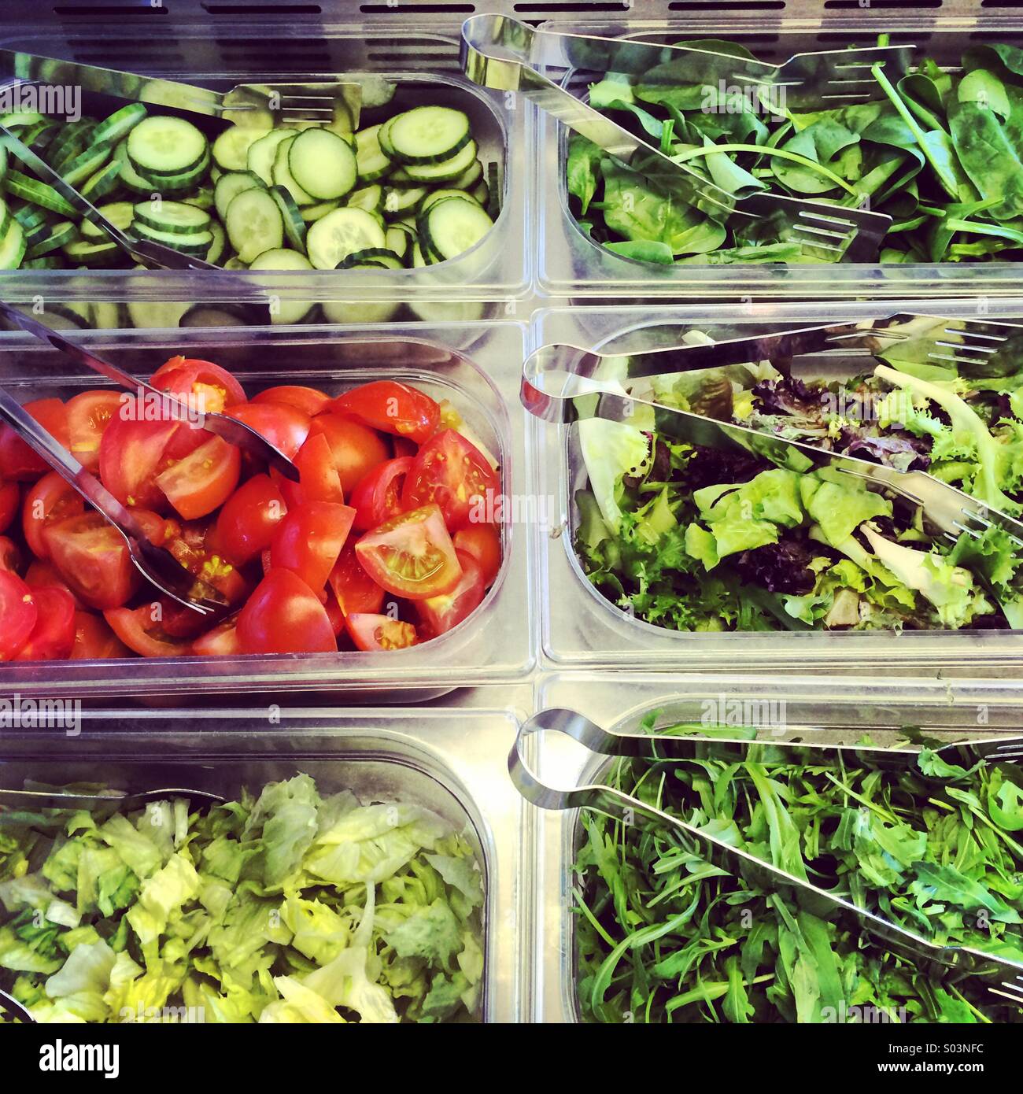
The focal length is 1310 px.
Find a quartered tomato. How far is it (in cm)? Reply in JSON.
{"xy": [391, 409], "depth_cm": 62.6}
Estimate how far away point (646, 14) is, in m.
0.693
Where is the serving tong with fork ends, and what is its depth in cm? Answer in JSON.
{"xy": [708, 68], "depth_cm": 69.2}
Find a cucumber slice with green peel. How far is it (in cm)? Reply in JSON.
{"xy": [429, 134], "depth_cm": 70.3}
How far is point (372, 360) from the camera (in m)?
0.668
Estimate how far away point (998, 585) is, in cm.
59.7
